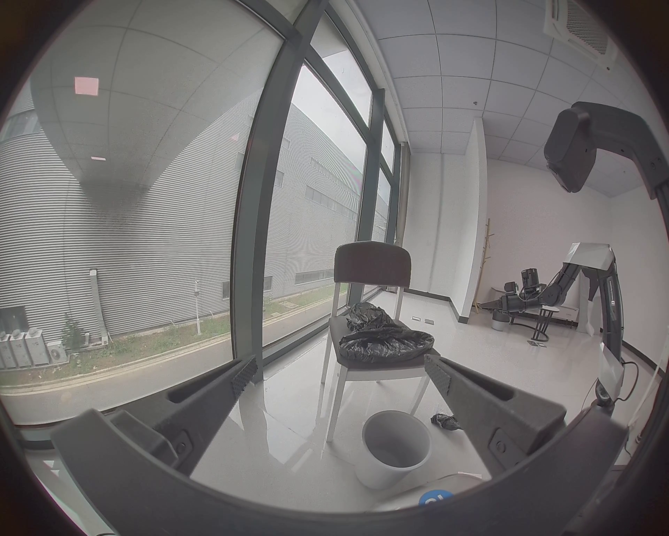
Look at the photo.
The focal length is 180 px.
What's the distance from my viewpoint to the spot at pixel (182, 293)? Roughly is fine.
Somewhere near 0.6 m.

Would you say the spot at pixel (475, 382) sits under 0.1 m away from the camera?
yep

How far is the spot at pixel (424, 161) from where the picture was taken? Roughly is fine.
3.1 m, roughly.

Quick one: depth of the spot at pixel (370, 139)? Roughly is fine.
About 1.9 m.

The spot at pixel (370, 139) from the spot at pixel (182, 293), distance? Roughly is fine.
Close to 2.3 m.

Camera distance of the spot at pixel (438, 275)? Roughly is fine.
Approximately 3.2 m.

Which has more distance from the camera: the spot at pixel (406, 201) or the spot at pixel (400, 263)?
It would be the spot at pixel (406, 201).

